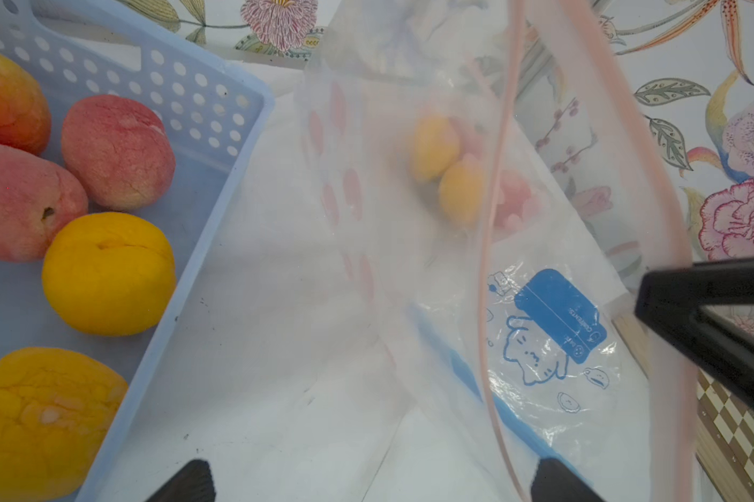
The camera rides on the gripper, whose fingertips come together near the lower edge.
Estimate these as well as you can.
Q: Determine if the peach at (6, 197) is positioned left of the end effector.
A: yes
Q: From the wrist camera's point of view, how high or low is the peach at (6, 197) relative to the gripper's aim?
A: 0.040 m up
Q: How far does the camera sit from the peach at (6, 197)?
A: 0.180 m
